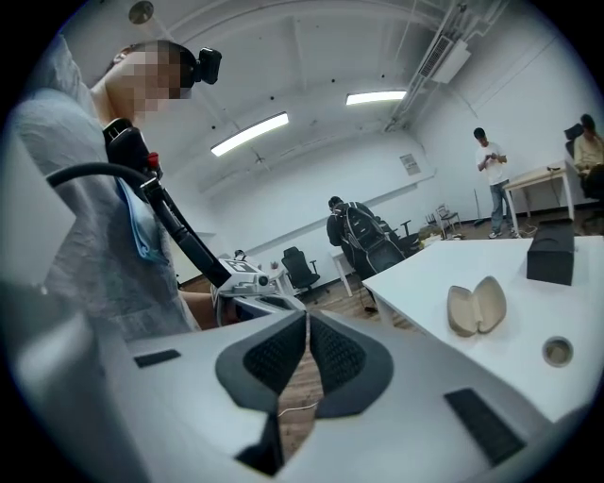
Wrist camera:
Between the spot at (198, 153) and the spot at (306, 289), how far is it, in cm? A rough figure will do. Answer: About 340 cm
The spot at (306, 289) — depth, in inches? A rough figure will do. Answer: About 117 in
